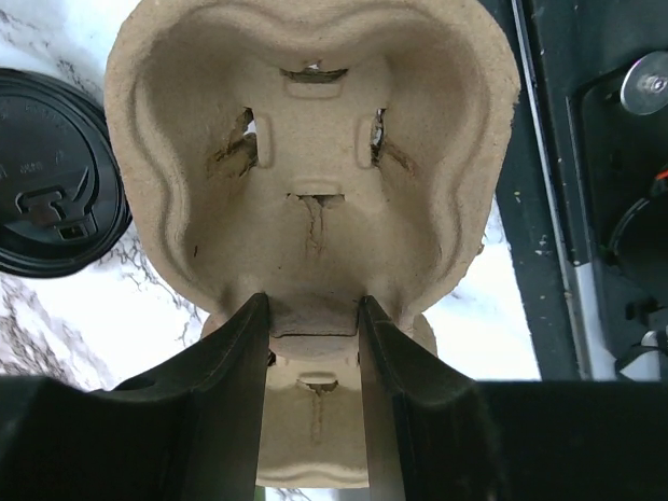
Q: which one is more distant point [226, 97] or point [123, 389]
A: point [226, 97]
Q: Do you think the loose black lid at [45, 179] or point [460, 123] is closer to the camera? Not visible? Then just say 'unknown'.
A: point [460, 123]
